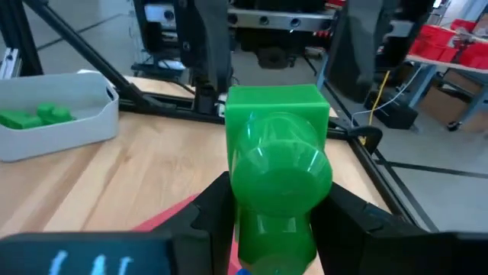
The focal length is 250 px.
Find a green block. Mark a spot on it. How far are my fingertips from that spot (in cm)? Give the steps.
Where the fingertips would meet: pixel (269, 181), depth ≈ 10.9 cm
Green block: pixel (277, 115), depth ≈ 7.6 cm
Forward = object depth − fingertip depth = 7.6 − 10.9 = -3.3 cm
Right of the fingertips ≈ -0.1 cm
Down from the fingertips ≈ -2.6 cm
Total distance = √(forward² + right² + down²) = √((-3.3)² + (-0.1)² + (-2.6)²) = 4.2 cm
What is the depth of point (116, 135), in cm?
47.7
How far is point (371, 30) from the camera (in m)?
0.121
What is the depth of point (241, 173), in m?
0.070
